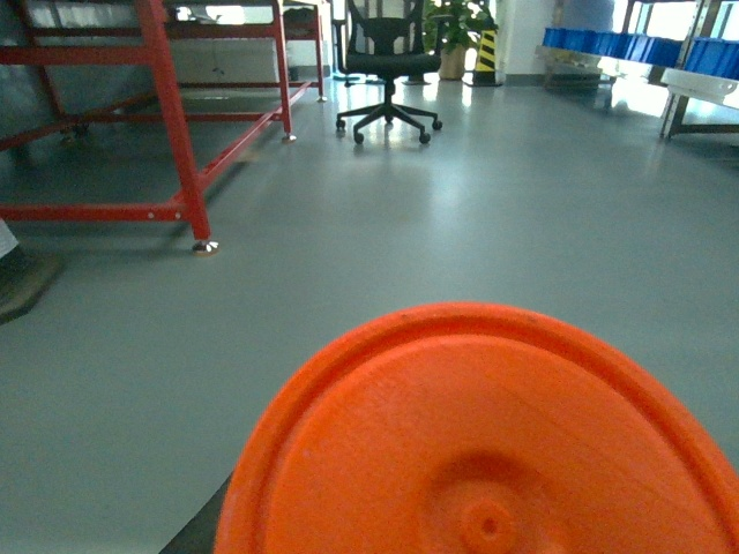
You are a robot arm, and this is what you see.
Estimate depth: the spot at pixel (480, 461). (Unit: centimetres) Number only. 8.0
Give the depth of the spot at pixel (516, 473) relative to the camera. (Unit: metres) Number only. 0.079
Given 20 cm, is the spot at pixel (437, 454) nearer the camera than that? Yes.
